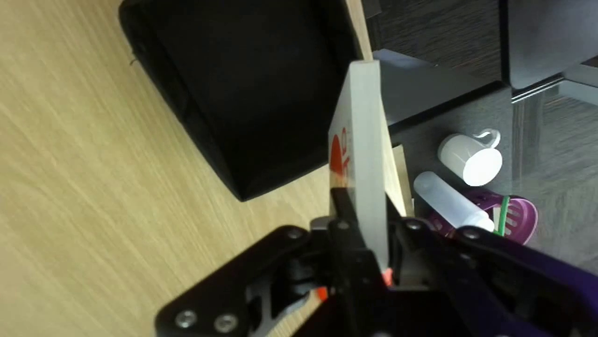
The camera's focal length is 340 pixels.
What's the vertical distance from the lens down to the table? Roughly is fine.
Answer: about 312mm
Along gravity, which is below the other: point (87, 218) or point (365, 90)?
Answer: point (87, 218)
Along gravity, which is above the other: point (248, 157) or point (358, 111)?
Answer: point (358, 111)
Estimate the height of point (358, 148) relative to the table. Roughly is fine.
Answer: about 195mm
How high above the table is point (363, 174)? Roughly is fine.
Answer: about 200mm
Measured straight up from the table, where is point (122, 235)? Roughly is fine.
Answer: about 0mm
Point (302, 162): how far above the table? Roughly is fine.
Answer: about 58mm
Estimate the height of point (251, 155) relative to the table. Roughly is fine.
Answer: about 17mm
